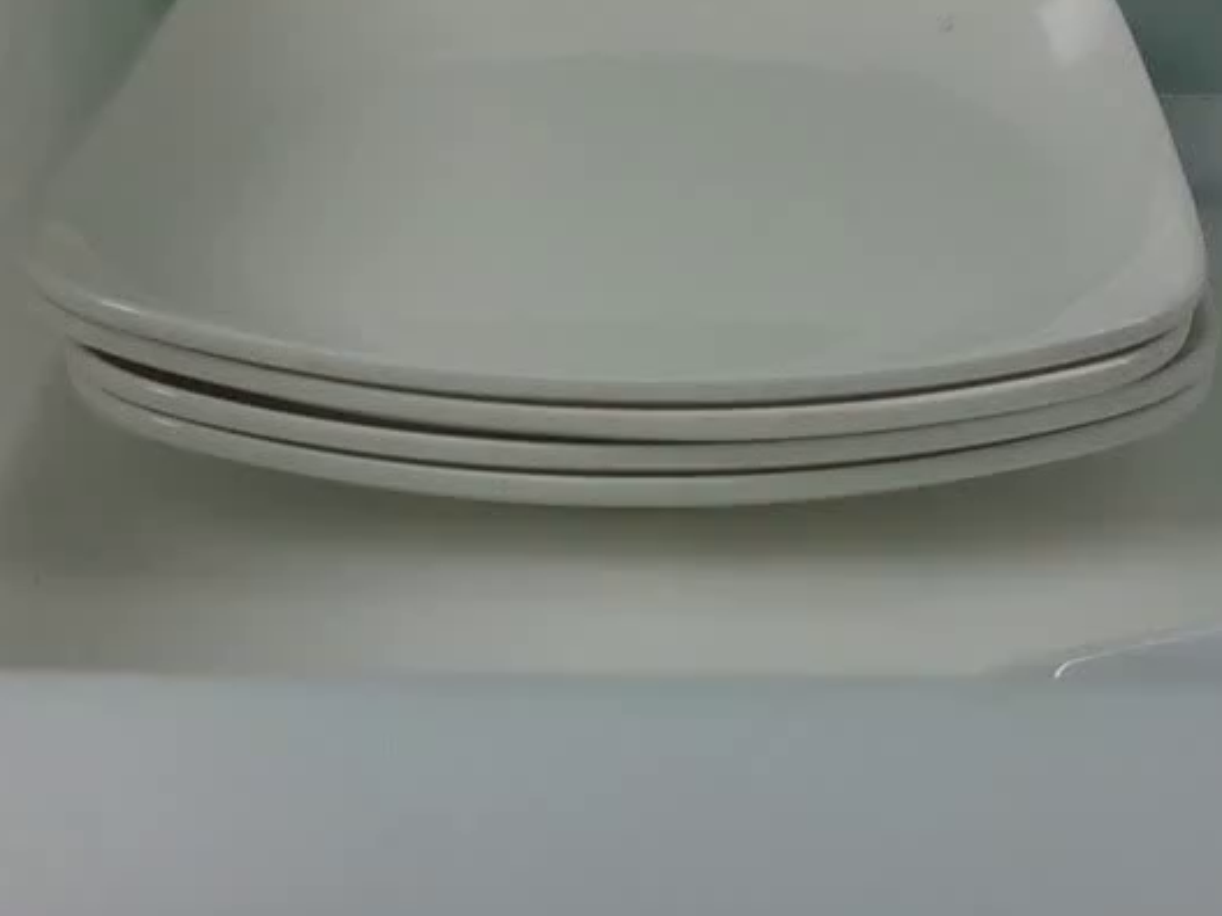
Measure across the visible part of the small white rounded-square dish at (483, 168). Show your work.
Physical size ≈ 23.5 cm
Edge pixels: (77, 153), (1183, 176)
Size in pixels = √((1183 - 77)² + (176 - 153)²) = 1106 px
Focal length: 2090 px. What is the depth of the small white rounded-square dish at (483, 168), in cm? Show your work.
Depth = focal length × physical size / size in pixels = 2090 × 23.5 / 1106 = 44.4 cm
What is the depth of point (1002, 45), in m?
0.524
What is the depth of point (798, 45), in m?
0.539
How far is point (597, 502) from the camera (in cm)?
38.3
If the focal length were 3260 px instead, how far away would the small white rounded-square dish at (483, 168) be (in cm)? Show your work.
Depth = focal length × physical size / size in pixels = 3260 × 23.5 / 1106 = 69.3 cm
